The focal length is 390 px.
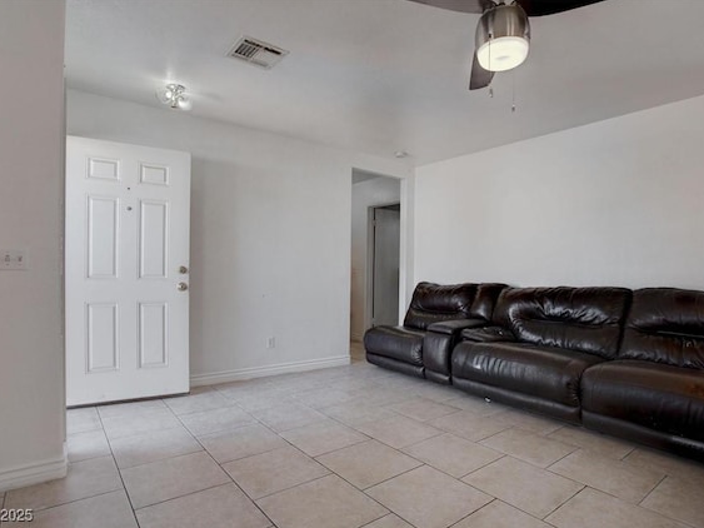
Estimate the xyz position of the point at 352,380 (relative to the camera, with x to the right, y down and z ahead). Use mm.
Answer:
(2, 1128, 3812)

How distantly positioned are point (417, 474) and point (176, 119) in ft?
11.0

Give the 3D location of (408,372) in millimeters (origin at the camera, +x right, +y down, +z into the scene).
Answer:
(545, 1043, 3795)

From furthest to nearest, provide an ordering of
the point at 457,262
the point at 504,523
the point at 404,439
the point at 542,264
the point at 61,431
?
the point at 457,262 → the point at 542,264 → the point at 404,439 → the point at 61,431 → the point at 504,523

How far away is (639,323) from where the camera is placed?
2.81m

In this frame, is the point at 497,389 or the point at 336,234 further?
the point at 336,234

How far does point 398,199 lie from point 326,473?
4201 mm

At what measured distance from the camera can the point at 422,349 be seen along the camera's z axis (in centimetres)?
363

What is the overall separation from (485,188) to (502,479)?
10.3 feet

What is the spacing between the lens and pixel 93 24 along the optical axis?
2.19 m

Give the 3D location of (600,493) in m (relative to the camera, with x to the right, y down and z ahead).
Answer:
(1.19, 1.09, 1.85)

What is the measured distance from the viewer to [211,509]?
174 cm

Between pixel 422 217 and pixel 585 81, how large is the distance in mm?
2589

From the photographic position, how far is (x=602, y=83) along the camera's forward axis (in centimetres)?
270

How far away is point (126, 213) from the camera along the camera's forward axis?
10.3 ft

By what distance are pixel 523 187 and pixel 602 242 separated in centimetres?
95

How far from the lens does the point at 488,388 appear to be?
121 inches

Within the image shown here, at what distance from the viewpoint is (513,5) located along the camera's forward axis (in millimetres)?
1636

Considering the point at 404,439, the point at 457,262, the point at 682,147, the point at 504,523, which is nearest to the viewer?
the point at 504,523

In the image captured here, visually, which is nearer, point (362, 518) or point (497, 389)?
point (362, 518)

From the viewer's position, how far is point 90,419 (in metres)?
2.77

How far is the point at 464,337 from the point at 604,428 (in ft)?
4.10

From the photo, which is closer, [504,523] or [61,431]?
[504,523]
